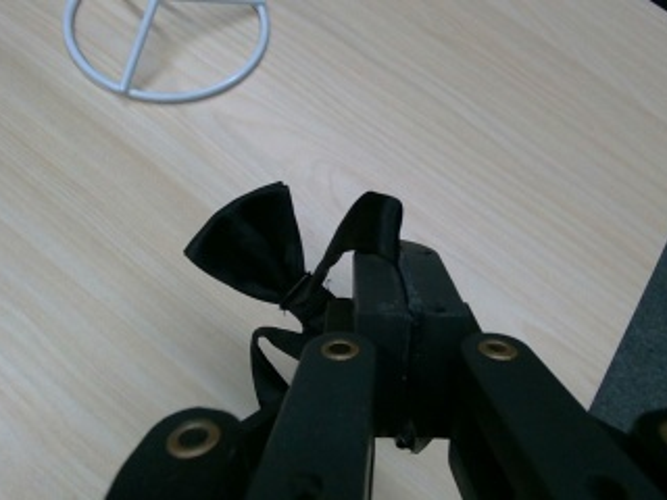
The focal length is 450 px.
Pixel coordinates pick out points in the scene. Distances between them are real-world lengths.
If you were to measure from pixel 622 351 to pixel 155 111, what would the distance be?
3.511 feet

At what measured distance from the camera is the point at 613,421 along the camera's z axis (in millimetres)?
927

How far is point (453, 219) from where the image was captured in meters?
0.298

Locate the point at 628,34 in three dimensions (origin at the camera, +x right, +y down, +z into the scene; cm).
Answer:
(25.6, -18.8, 38.0)

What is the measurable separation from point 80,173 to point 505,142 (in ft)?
0.933

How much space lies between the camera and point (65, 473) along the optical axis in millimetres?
225

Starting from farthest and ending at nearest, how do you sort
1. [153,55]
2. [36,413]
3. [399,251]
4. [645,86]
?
[645,86] > [153,55] > [36,413] > [399,251]

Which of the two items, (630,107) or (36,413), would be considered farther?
(630,107)

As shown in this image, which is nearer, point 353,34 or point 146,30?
point 146,30

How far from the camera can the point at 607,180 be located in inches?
12.77

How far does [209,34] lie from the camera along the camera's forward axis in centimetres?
32.7

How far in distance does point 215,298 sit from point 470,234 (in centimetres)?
16.5

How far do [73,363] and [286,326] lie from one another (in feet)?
0.368

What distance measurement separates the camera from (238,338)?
0.839ft

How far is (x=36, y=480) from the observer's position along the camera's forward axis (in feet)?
0.730

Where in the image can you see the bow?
[255, 251]

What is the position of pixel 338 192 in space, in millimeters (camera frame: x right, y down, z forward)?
(4, -37, 295)

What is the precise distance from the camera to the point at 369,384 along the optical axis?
6.4 centimetres
